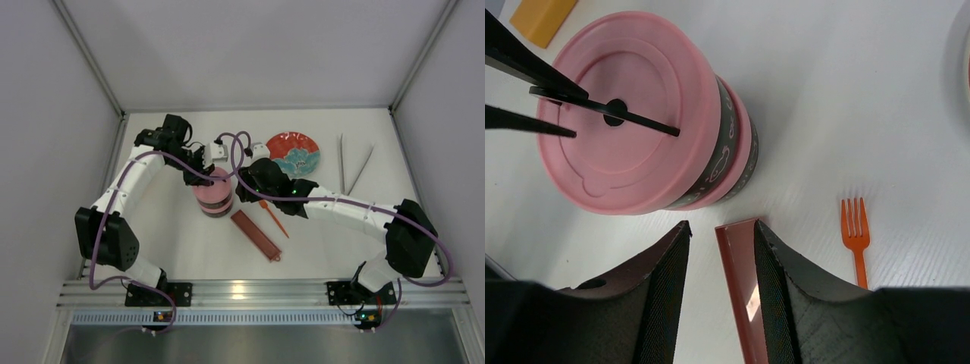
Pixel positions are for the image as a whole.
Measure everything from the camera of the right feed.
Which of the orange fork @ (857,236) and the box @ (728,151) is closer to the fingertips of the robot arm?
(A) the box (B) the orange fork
(A)
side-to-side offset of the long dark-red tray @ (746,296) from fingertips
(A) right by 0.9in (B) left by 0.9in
(A)
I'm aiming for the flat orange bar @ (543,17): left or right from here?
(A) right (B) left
(B)
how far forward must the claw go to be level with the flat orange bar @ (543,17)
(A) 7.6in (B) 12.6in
(B)
